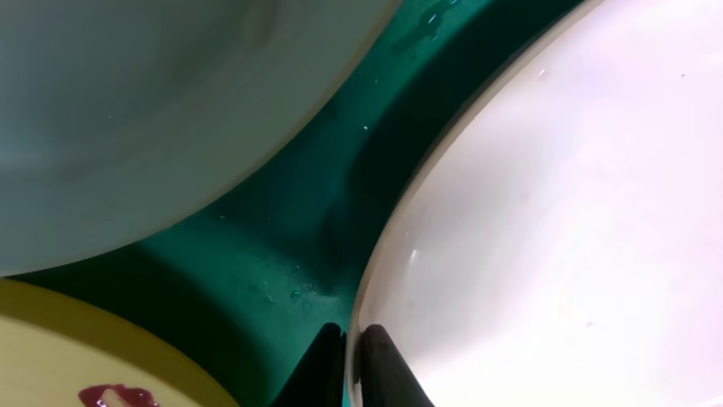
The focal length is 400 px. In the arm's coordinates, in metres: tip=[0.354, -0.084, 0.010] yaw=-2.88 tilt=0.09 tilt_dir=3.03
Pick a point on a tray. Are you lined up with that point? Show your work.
Tray: at (291, 246)
Spot straight below the gripper: (346, 308)
Offset right in the picture ≈ -0.014 m
Offset up in the picture ≈ 0.019 m
Picture right, in the arm's axes = (cos(yaw), sin(yaw)) = (cos(-2.88), sin(-2.88)) = (-0.966, -0.259)
Picture up, in the arm's axes = (-sin(yaw), cos(yaw)) = (0.259, -0.966)
Move = offset right × picture right + offset up × picture up = -0.014 × (-0.966, -0.259) + 0.019 × (0.259, -0.966) = (0.018, -0.015) m
Goal = tip + move = (0.354, -0.084) + (0.018, -0.015) = (0.372, -0.099) m
Distance to move = √(0.018² + (-0.015)²) = 0.023 m
Lined up (within 0.02 m)? 0.023 ≥ 0.02, so no
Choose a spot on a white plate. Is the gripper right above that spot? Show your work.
White plate: at (573, 214)
Spot straight below the gripper: (346, 308)
Offset right in the picture ≈ 0.059 m
Offset up in the picture ≈ 0.024 m
Picture right, in the arm's axes = (cos(yaw), sin(yaw)) = (cos(-2.88), sin(-2.88)) = (-0.966, -0.259)
Picture up, in the arm's axes = (-sin(yaw), cos(yaw)) = (0.259, -0.966)
Move = offset right × picture right + offset up × picture up = 0.059 × (-0.966, -0.259) + 0.024 × (0.259, -0.966) = (-0.051, -0.038) m
Goal = tip + move = (0.354, -0.084) + (-0.051, -0.038) = (0.303, -0.122) m
Distance to move = √((-0.051)² + (-0.038)²) = 0.064 m
Lined up (within 0.02 m)? 0.064 ≥ 0.02, so no
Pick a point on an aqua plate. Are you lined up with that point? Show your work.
Aqua plate: at (132, 92)
Spot straight below the gripper: (346, 308)
Offset right in the picture ≈ -0.041 m
Offset up in the picture ≈ 0.058 m
Picture right, in the arm's axes = (cos(yaw), sin(yaw)) = (cos(-2.88), sin(-2.88)) = (-0.966, -0.259)
Picture up, in the arm's axes = (-sin(yaw), cos(yaw)) = (0.259, -0.966)
Move = offset right × picture right + offset up × picture up = -0.041 × (-0.966, -0.259) + 0.058 × (0.259, -0.966) = (0.055, -0.045) m
Goal = tip + move = (0.354, -0.084) + (0.055, -0.045) = (0.409, -0.129) m
Distance to move = √(0.055² + (-0.045)²) = 0.071 m
Lined up (within 0.02 m)? 0.071 ≥ 0.02, so no
